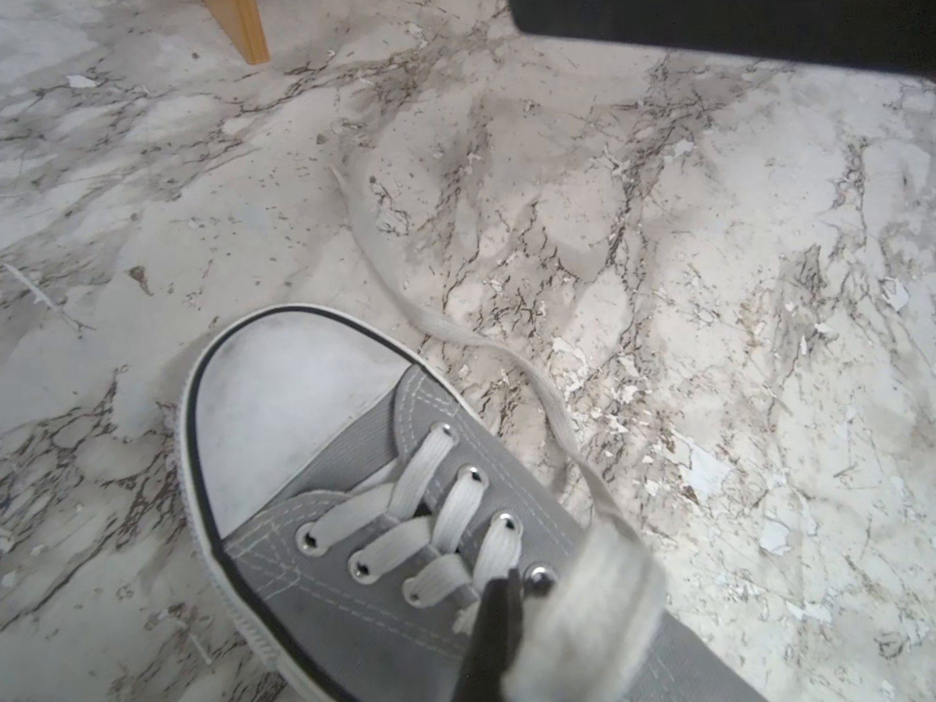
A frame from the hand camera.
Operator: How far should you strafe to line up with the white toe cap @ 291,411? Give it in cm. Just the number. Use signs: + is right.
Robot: -6.7
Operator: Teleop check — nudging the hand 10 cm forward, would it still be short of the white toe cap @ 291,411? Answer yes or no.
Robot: No
